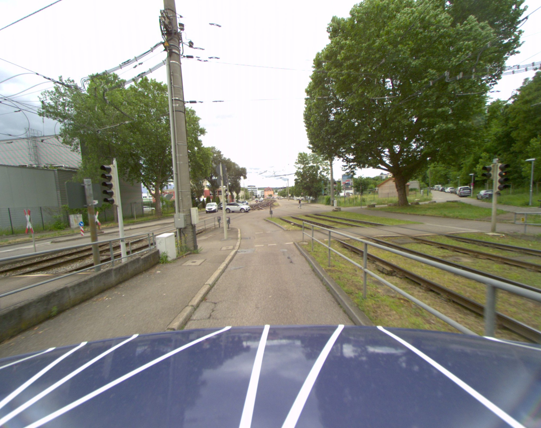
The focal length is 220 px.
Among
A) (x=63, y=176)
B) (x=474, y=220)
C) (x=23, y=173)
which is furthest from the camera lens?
(x=63, y=176)

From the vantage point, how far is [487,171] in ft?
31.6

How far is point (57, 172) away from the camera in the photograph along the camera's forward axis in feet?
88.3

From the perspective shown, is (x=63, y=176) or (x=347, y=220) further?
(x=63, y=176)

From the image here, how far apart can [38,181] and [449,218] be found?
41.0 metres

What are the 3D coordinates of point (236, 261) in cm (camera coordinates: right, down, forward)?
(-117, 163, 739)

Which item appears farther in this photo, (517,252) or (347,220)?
(347,220)

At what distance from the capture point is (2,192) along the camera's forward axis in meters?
22.0

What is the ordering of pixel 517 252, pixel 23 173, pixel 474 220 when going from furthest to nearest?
pixel 23 173, pixel 474 220, pixel 517 252

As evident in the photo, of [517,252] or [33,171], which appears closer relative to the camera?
[517,252]

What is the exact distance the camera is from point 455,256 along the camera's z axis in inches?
297

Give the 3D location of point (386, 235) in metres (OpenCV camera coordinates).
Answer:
(5.70, 1.06, 10.84)

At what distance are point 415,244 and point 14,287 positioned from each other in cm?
1472

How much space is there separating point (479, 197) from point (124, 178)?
52173 millimetres

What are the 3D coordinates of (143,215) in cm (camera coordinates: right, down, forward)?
(-2185, 36, 3726)

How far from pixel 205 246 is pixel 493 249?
465 inches

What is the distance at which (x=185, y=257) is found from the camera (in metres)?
7.69

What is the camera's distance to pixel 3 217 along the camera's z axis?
22009 mm

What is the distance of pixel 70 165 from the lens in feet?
99.4

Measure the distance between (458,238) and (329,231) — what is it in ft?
19.3

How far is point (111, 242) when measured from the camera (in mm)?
14650

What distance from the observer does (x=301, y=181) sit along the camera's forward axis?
59.4 meters

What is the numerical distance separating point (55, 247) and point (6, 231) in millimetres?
13622
